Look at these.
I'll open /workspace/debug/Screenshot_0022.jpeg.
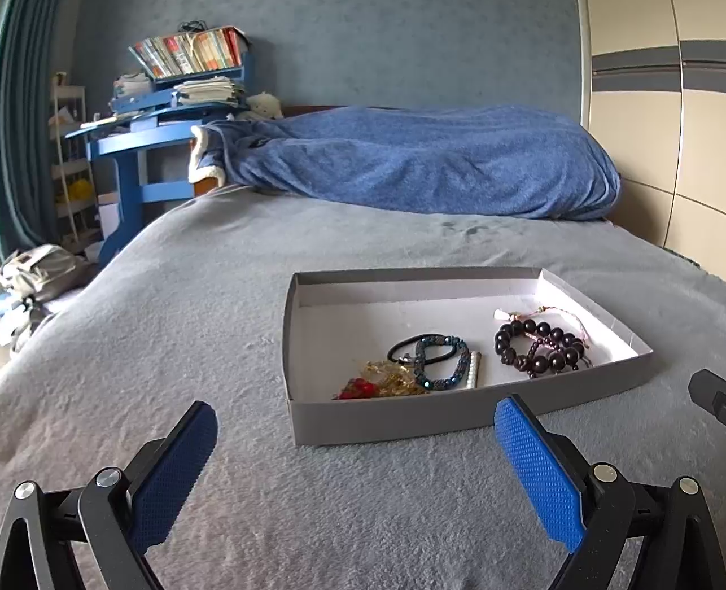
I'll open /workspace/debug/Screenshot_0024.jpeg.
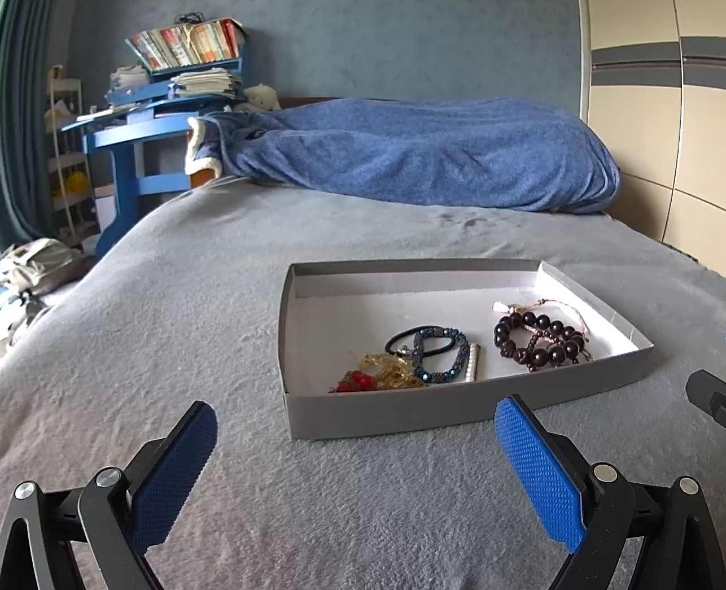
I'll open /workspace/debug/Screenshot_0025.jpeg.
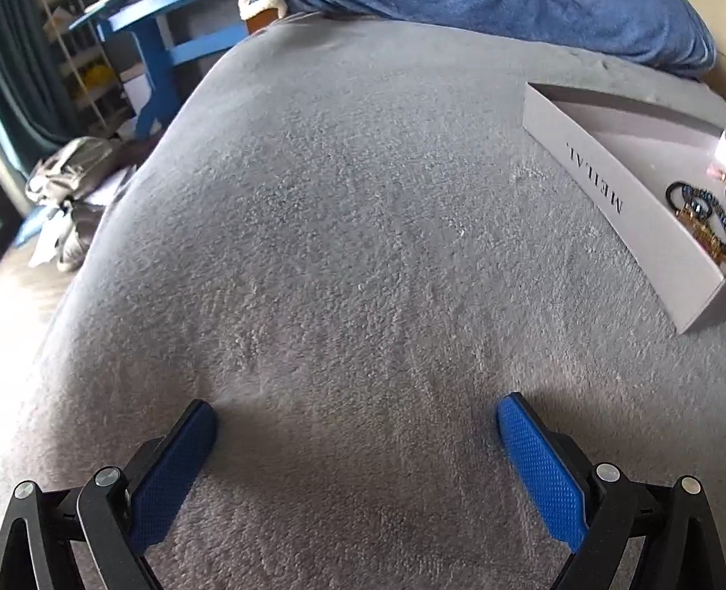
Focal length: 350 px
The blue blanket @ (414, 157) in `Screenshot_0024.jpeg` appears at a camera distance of 944 mm.
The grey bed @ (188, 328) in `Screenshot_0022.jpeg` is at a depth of 296 mm.
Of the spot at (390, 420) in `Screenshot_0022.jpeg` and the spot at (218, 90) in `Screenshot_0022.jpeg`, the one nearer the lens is the spot at (390, 420) in `Screenshot_0022.jpeg`.
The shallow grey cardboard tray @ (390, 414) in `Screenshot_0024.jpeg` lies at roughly 180 mm from the camera.
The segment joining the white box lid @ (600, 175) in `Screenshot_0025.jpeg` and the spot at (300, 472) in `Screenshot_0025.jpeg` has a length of 192 mm.
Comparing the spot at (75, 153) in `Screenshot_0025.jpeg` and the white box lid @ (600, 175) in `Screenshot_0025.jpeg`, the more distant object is the spot at (75, 153) in `Screenshot_0025.jpeg`.
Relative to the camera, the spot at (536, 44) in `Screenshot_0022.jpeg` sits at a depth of 1436 mm.
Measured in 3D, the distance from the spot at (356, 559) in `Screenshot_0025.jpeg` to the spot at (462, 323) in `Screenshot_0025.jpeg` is 86 mm.
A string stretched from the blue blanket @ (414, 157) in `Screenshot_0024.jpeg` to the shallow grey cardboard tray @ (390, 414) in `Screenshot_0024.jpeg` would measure 902 mm.
